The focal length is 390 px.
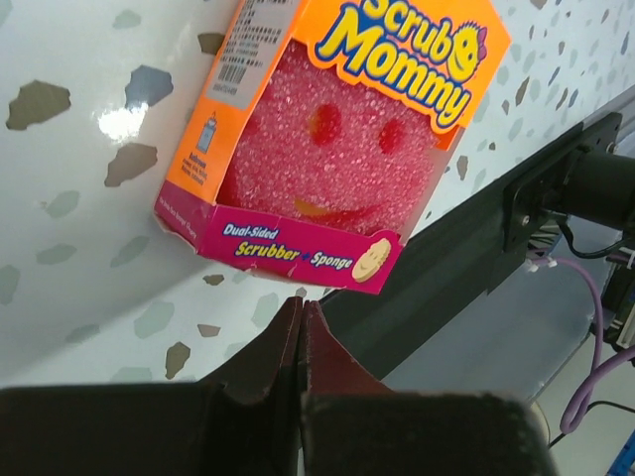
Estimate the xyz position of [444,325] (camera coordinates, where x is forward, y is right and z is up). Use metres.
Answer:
(0.341, 0.106, -0.075)

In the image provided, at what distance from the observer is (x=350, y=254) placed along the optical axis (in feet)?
0.543

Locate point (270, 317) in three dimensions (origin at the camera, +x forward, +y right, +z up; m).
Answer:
(0.211, -0.029, -0.042)

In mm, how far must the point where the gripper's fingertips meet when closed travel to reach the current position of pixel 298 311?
23

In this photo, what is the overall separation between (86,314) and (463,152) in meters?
0.238

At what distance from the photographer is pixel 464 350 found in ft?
1.307

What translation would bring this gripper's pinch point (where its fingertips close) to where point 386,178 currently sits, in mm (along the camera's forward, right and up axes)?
(16, 35, 51)

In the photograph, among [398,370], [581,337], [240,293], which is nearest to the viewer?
[240,293]

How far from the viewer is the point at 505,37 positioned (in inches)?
6.61

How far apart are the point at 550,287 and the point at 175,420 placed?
22.24 inches

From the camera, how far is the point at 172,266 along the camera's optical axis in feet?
0.533

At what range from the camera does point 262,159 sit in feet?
0.407

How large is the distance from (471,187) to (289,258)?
0.195 metres

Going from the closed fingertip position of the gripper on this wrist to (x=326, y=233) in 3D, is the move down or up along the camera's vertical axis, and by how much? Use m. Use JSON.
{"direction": "up", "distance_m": 0.027}

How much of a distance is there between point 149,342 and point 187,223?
0.075 m

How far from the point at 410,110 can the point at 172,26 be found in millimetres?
91

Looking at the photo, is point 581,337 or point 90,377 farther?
point 581,337

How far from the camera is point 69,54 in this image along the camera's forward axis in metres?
0.114

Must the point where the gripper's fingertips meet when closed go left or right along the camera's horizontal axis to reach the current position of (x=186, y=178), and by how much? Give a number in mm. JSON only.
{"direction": "left", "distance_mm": 39}

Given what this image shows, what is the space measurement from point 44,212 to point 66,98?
38mm

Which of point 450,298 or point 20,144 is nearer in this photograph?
point 20,144

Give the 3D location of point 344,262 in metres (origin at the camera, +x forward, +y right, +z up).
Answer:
(0.165, 0.009, -0.009)

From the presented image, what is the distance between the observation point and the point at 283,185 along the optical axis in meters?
0.133

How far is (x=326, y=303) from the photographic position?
0.234 meters

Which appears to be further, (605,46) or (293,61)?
(605,46)

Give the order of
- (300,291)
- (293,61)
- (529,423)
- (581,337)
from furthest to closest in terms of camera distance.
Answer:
1. (581,337)
2. (300,291)
3. (293,61)
4. (529,423)

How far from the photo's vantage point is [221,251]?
0.408 ft
